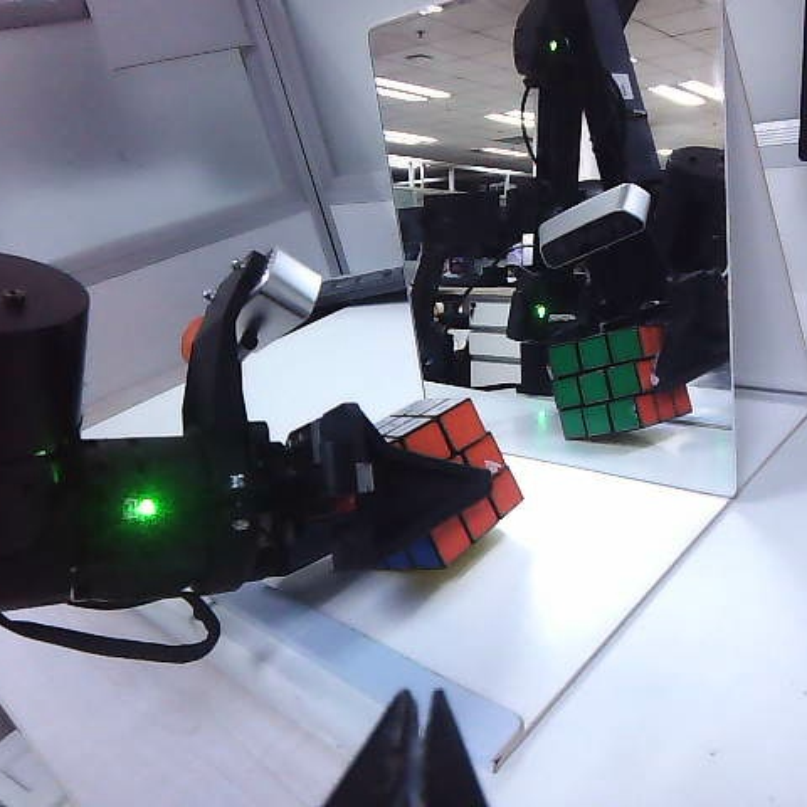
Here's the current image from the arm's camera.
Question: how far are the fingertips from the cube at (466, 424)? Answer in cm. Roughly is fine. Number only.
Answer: 24

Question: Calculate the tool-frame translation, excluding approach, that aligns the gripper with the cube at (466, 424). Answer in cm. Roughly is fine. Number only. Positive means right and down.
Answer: -1, 10

